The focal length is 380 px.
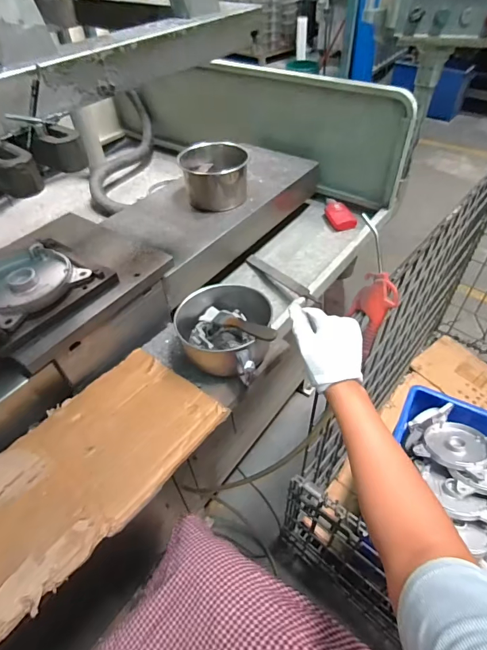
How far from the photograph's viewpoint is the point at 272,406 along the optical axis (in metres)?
1.233

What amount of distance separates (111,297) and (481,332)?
4.548 feet

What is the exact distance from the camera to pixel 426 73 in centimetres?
98.0

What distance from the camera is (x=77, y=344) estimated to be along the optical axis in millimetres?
580

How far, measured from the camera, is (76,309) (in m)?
0.586

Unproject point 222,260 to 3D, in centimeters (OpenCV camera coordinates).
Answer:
(-4.4, -13.6, 82.8)

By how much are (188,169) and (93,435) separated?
61.9 cm

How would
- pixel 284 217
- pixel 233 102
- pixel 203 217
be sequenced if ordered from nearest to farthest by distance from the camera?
pixel 203 217 < pixel 284 217 < pixel 233 102

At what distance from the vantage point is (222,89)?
3.752 ft

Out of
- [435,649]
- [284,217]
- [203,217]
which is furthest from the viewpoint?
[284,217]

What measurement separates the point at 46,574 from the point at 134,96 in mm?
1392

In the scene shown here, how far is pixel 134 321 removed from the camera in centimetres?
65.8

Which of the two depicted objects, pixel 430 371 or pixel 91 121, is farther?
pixel 430 371

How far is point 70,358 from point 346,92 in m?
0.834

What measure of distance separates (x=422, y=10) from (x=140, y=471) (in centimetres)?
109.0

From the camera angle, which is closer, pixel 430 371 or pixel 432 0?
pixel 432 0

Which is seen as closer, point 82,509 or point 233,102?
point 82,509

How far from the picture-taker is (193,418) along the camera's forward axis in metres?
0.540

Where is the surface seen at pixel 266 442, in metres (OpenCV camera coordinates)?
(0.083, 0.427, 1.372)

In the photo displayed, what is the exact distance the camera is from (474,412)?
37.46 inches

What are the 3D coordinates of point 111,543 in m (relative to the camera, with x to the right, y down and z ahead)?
(-0.287, 0.478, 0.825)

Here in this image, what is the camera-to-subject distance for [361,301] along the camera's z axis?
0.560 meters

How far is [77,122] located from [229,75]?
0.456 m
